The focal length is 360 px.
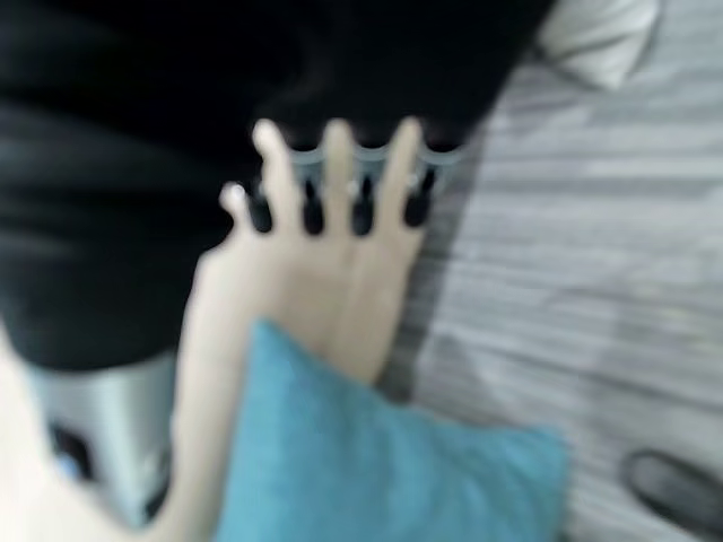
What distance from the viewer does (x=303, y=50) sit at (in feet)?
0.194

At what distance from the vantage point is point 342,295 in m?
0.468

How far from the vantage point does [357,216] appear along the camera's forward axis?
0.475 feet

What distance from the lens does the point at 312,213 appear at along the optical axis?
0.138 metres

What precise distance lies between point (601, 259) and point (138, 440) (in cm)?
60.1

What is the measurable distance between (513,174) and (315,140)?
0.616 m

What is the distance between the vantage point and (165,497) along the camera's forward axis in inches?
3.66

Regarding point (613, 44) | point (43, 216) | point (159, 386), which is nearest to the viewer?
point (43, 216)

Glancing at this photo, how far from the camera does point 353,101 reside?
0.073 meters

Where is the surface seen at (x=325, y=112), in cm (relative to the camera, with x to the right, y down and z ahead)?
(-0.4, -3.7, 7.6)

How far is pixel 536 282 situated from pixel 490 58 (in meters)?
0.552

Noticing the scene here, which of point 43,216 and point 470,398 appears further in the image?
point 470,398

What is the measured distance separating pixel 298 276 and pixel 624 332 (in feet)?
1.428

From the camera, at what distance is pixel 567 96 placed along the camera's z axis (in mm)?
598

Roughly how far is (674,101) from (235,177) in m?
0.712

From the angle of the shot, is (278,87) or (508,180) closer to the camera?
(278,87)

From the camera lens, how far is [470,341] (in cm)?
58.1

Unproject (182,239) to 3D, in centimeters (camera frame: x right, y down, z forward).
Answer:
(-2.9, -0.9, 6.3)

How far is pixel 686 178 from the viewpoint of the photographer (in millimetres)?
480

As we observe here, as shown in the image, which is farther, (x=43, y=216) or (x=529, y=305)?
(x=529, y=305)

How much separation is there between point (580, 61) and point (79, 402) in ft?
2.468

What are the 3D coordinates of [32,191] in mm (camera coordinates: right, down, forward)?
(-45, -14, 52)

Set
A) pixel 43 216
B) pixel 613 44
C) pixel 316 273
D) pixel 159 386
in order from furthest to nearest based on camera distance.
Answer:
pixel 613 44
pixel 316 273
pixel 159 386
pixel 43 216
